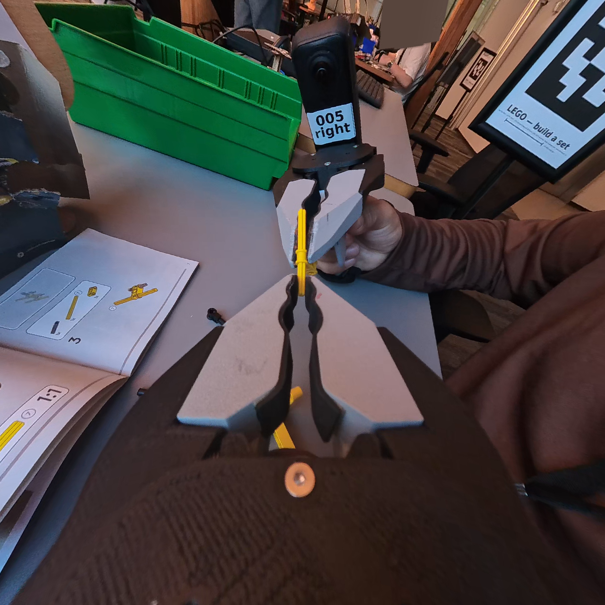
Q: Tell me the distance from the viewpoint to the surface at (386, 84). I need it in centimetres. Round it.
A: 225cm
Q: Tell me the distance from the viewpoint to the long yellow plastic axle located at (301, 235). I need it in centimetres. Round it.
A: 15cm
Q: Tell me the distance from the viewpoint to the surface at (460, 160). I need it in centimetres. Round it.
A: 370cm
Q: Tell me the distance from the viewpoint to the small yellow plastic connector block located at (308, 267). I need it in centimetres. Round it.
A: 16cm
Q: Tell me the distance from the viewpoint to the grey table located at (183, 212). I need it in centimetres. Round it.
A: 29cm
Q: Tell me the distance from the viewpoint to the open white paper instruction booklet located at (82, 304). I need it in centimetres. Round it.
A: 19cm
